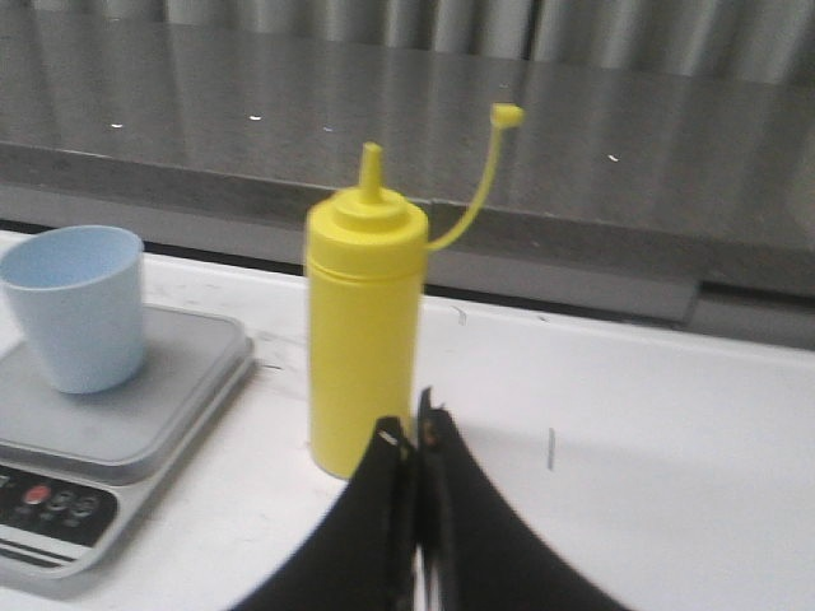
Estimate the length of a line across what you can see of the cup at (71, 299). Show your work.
True size ≈ 9.8 cm
Edge pixels: (71, 227), (73, 392)
Size in the image = √((73 - 71)² + (392 - 227)²) = 165 px
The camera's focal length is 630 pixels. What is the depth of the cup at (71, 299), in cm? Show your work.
Distance = focal length · true size / size in the image = 630 · 9.8 / 165 = 37.4 cm
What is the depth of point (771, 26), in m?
0.98
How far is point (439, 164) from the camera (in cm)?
58.8
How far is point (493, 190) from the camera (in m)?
0.54
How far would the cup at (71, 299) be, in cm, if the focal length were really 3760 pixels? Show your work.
Distance = focal length · true size / size in the image = 3760 · 9.8 / 165 = 223.3 cm
